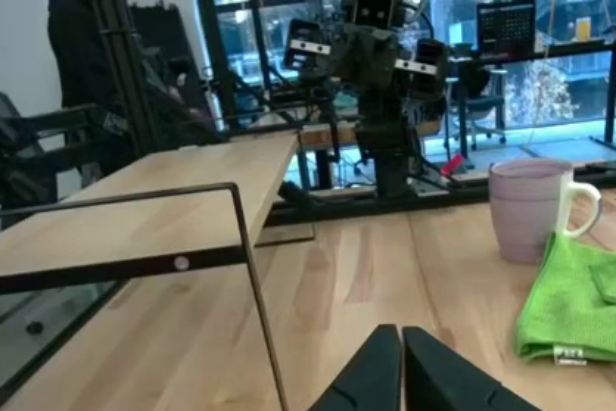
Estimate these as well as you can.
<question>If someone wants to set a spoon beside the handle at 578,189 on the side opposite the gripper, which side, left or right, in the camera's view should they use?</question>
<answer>Right</answer>
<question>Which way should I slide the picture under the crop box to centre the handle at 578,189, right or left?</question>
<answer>Left</answer>
